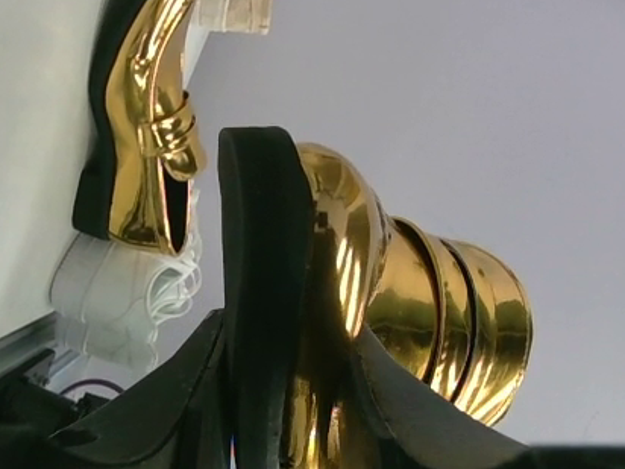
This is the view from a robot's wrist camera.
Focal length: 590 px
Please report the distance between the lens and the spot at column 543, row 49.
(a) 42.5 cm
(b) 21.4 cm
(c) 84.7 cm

c

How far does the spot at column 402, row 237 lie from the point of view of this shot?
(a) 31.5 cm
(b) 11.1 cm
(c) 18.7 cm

c

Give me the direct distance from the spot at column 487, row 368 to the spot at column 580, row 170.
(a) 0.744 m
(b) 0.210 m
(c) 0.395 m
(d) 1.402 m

a

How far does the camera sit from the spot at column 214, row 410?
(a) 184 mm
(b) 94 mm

b

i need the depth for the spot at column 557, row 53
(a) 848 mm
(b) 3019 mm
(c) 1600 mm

a

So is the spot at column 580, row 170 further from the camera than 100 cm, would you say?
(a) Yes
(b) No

b

